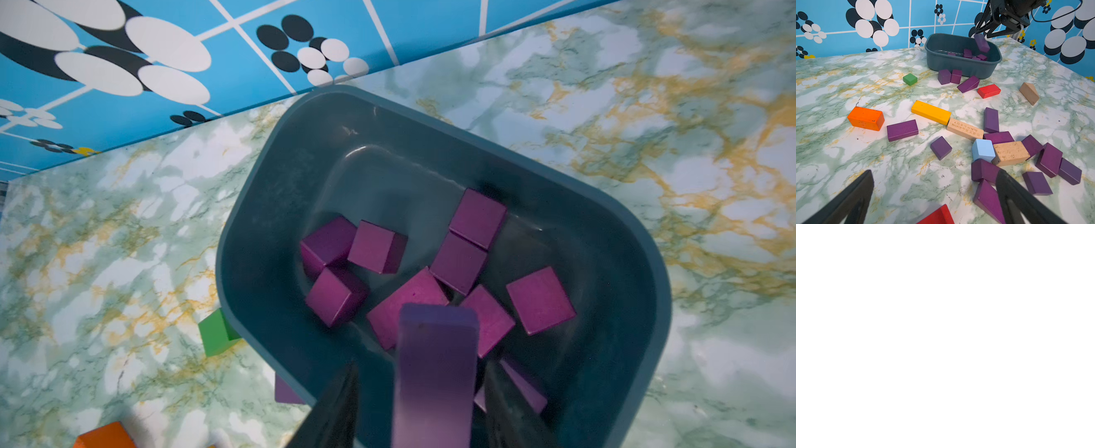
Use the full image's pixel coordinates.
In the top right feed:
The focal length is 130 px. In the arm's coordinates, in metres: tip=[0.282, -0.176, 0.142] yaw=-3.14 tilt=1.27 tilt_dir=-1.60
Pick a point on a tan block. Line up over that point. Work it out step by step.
Tan block: at (1010, 153)
Going straight down, the gripper lands at: (924, 208)
Offset right in the picture ≈ 0.148 m
Offset up in the picture ≈ 0.070 m
Picture right, in the arm's axes = (cos(yaw), sin(yaw)) = (cos(-3.14), sin(-3.14)) = (-1.000, -0.002)
Picture up, in the arm's axes = (-sin(yaw), cos(yaw)) = (0.002, -1.000)
Move = offset right × picture right + offset up × picture up = 0.148 × (-1.000, -0.002) + 0.070 × (0.002, -1.000) = (-0.148, -0.070) m
Target = tip + move = (0.282, -0.176) + (-0.148, -0.070) = (0.134, -0.246) m
Distance to move = √((-0.148)² + (-0.070)²) = 0.164 m
Lined up before moving (within 0.02 m)? 0.164 ≥ 0.02, so no
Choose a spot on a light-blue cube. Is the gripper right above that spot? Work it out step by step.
Light-blue cube: at (982, 150)
Going straight down, the gripper lands at: (924, 208)
Offset right in the picture ≈ 0.099 m
Offset up in the picture ≈ 0.074 m
Picture right, in the arm's axes = (cos(yaw), sin(yaw)) = (cos(-3.14), sin(-3.14)) = (-1.000, -0.002)
Picture up, in the arm's axes = (-sin(yaw), cos(yaw)) = (0.002, -1.000)
Move = offset right × picture right + offset up × picture up = 0.099 × (-1.000, -0.002) + 0.074 × (0.002, -1.000) = (-0.099, -0.074) m
Target = tip + move = (0.282, -0.176) + (-0.099, -0.074) = (0.183, -0.250) m
Distance to move = √((-0.099)² + (-0.074)²) = 0.124 m
Lined up (within 0.02 m)? 0.124 ≥ 0.02, so no
